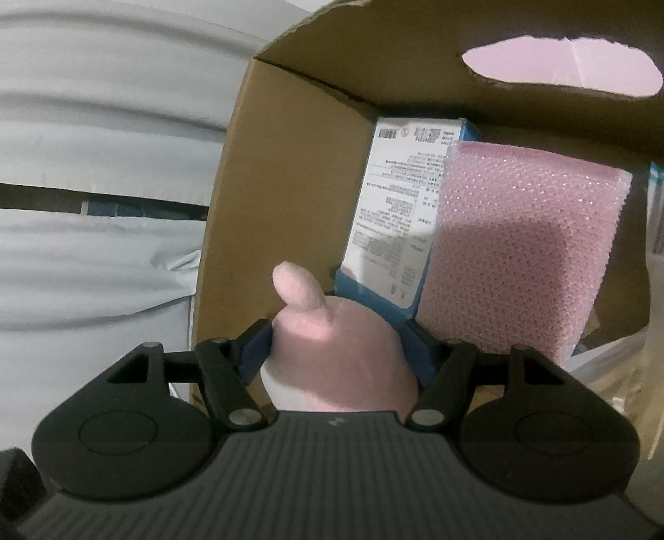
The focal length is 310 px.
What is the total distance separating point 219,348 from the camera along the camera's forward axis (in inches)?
3.65

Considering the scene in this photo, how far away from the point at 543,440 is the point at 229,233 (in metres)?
0.193

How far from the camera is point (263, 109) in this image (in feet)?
0.574

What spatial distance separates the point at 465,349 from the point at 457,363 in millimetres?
12

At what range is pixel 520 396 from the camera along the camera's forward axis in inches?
2.20

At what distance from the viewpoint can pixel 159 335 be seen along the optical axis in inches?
40.06

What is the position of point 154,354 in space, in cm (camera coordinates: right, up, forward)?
(-5.5, -2.8, 7.8)

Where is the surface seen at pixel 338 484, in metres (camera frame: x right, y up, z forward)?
(0.000, -0.035, 0.039)

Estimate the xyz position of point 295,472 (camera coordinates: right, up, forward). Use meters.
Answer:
(-0.007, -0.035, 0.042)

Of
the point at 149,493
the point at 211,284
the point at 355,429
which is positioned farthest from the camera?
the point at 211,284

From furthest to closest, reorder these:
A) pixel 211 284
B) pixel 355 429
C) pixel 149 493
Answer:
pixel 211 284, pixel 355 429, pixel 149 493

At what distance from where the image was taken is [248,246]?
20.3cm

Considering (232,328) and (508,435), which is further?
(232,328)

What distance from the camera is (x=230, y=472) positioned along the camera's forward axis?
0.040 metres

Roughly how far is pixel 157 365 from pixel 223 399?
0.026 meters

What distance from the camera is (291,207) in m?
0.214

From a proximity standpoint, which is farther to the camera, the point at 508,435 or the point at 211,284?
the point at 211,284

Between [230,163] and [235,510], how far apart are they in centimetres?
18.0

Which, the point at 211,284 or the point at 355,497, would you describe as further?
the point at 211,284

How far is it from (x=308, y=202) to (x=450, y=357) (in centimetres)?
16.3

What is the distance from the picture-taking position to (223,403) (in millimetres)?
61

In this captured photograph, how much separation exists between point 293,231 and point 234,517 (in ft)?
0.652

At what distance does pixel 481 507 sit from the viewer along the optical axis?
32 mm
